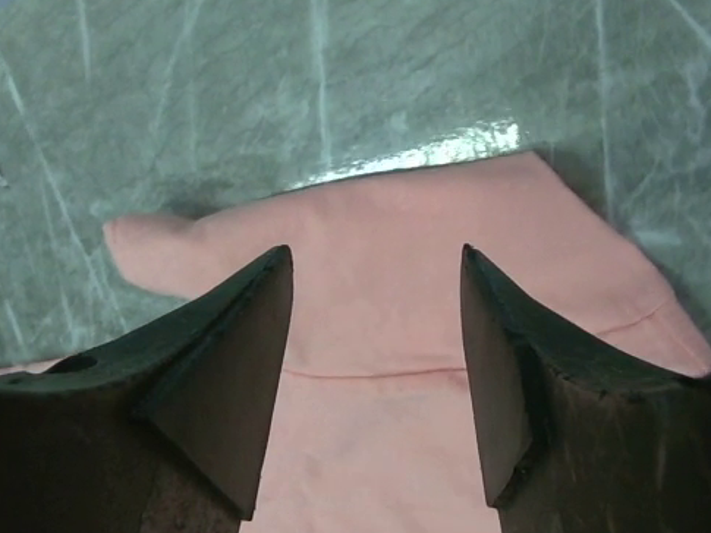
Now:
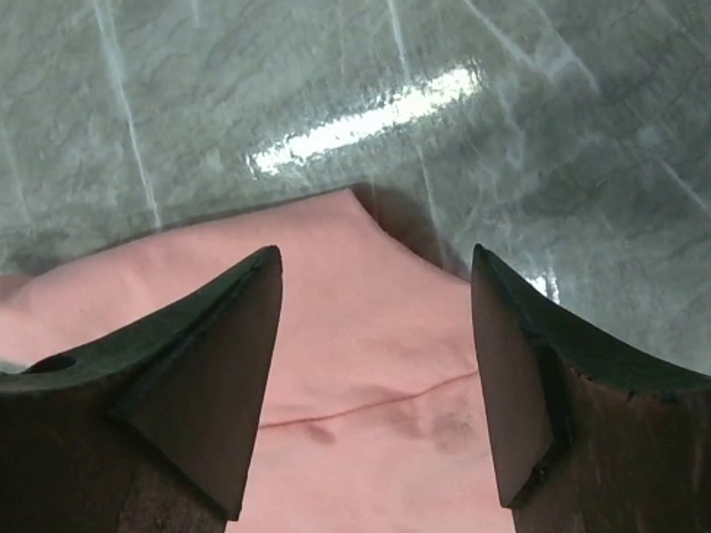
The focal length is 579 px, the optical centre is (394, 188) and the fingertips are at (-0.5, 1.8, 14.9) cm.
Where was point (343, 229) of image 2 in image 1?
[523, 186]
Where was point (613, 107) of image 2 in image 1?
out of view
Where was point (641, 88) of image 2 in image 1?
out of view
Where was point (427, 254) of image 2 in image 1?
[601, 213]
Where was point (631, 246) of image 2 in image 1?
out of view
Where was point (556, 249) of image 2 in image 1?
out of view
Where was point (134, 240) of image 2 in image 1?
[304, 190]
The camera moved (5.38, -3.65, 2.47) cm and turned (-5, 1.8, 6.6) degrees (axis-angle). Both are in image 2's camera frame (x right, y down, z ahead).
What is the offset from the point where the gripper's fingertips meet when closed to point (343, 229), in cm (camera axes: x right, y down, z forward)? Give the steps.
Match in image 1: (523, 186)
Lens distortion: small
With the camera's turn undone = (523, 186) rotated by (5, -1.8, -6.6) degrees = (501, 122)
Parallax in x = 501 - 343 = 158 px
Pixels from centre = 501 - 394 = 107 px
Depth = (focal length * move right - pixels from centre * move ahead) / parallax = (579 * 5.38 - 107 * 2.47) / 158 = (3115.02 - 264.29) / 158 = 2850.73 / 158 = 18.0 cm
Right of the camera = (x - centre x) * depth / focal length = (343 - 394) * 18.0 / 579 = -1.6 cm
Down from the camera = (y - centre y) * depth / focal length = (229 - 188) * 18.0 / 579 = 1.3 cm
Offset = (right, down, depth) - fingertips = (-1.6, 1.3, 18.0) - (-0.5, 1.8, 14.9) = (-1.1, -0.5, 3.1) cm
If I closed now, would that point be between the fingertips? no
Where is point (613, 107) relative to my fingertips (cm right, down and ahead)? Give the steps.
Match in image 1: out of view, so can't triangulate
Estimated depth ~ 14.7 cm
Right of the camera = (x - centre x) * depth / focal length = (613 - 394) * 14.7 / 579 = 5.6 cm
Down from the camera = (y - centre y) * depth / focal length = (107 - 188) * 14.7 / 579 = -2.1 cm
Offset = (right, down, depth) - fingertips = (5.6, -2.1, 14.7) - (-0.5, 1.8, 14.9) = (6.1, -3.9, -0.2) cm
If I closed now, would that point be between the fingertips? no
